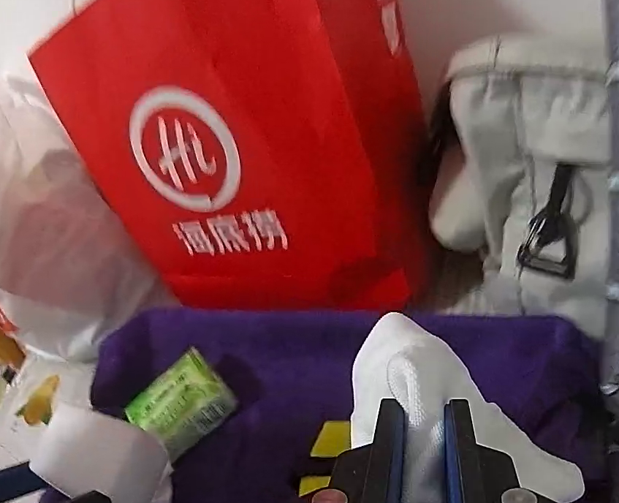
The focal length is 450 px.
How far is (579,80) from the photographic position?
168 millimetres

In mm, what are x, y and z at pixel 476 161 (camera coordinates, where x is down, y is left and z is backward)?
(-49, -86, -224)

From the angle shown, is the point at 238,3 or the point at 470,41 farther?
the point at 470,41

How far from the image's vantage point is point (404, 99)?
272 millimetres

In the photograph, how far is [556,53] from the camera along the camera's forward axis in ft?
0.563

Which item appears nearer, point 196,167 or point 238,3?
point 238,3

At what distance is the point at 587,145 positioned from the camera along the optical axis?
0.577 ft

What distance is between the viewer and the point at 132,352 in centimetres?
35.1

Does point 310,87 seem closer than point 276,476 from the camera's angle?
Yes

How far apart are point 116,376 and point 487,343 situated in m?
0.282

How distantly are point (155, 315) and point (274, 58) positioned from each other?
23.9 centimetres

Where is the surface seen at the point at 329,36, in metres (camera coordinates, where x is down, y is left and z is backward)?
(-0.103, -0.005, -0.199)

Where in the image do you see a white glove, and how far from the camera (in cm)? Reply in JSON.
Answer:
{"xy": [415, 430], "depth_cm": 10.5}

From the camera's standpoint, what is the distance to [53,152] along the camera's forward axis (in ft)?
1.300

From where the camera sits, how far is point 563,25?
0.243 metres

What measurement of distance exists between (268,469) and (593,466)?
0.185 m

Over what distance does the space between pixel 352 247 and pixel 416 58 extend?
5.84 inches

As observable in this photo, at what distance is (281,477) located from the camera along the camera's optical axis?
244mm
